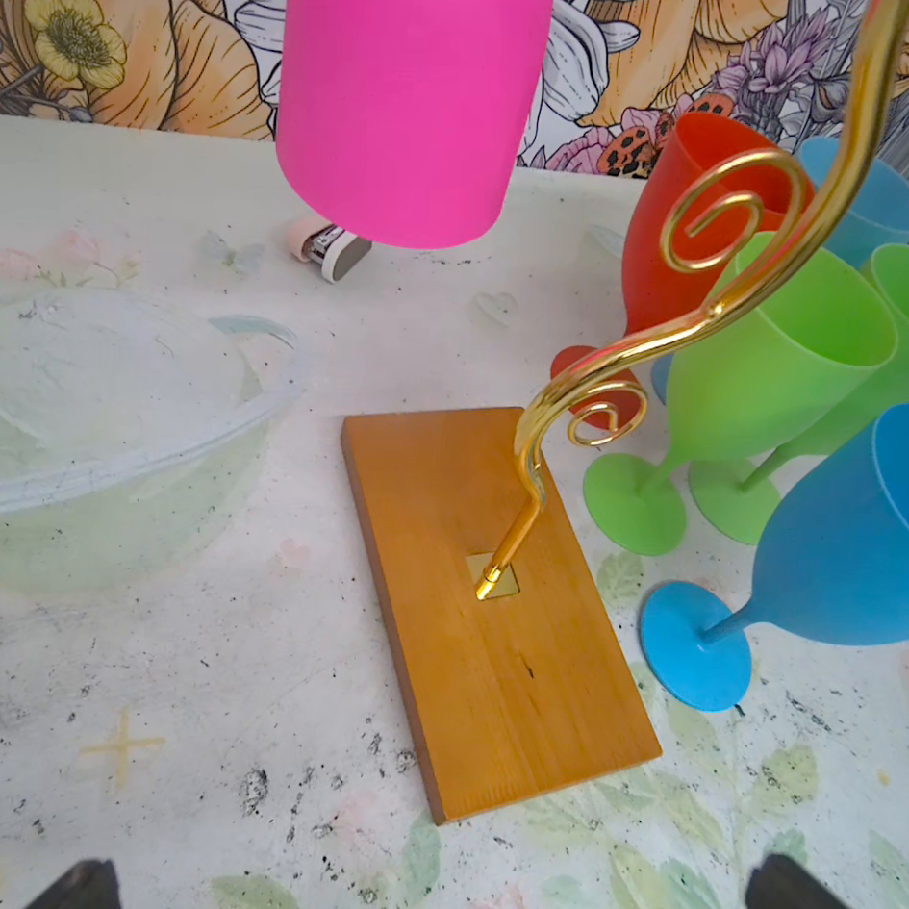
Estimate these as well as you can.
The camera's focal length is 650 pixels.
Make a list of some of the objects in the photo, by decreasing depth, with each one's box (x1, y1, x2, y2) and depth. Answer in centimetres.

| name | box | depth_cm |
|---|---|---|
| gold stand wooden base | [343, 408, 662, 822] | 32.5 |
| green plastic goblet | [584, 250, 896, 556] | 30.2 |

